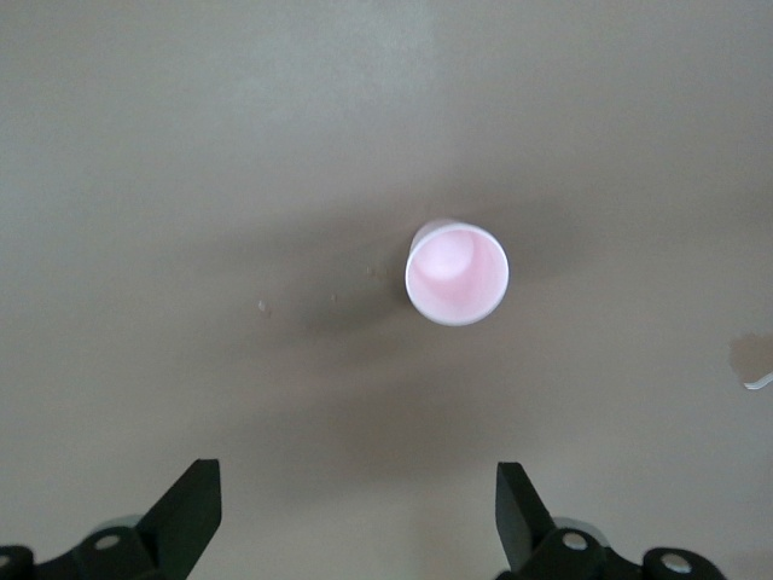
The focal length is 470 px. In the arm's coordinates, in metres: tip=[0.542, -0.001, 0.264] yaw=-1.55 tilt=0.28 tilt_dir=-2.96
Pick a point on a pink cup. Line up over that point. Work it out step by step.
Pink cup: pixel (457, 272)
Spot straight below the gripper: (363, 257)
Gap right in the picture: about 0.083 m
Gap up in the picture: about -0.015 m
Picture right, in the arm's axes = (cos(yaw), sin(yaw)) = (cos(-1.55), sin(-1.55)) = (0.021, -1.000)
Picture up, in the arm's axes = (-sin(yaw), cos(yaw)) = (1.000, 0.021)
Move = gap right * picture right + gap up * picture up = 0.083 * (0.021, -1.000) + (-0.015) * (1.000, 0.021) = (-0.013, -0.083) m
New position = tip + move = (0.542, -0.001) + (-0.013, -0.083) = (0.529, -0.084) m
Distance to move = sqrt((-0.013)^2 + (-0.083)^2) = 0.084 m
Lined up before moving (within 0.02 m)? 0.084 >= 0.02, so no
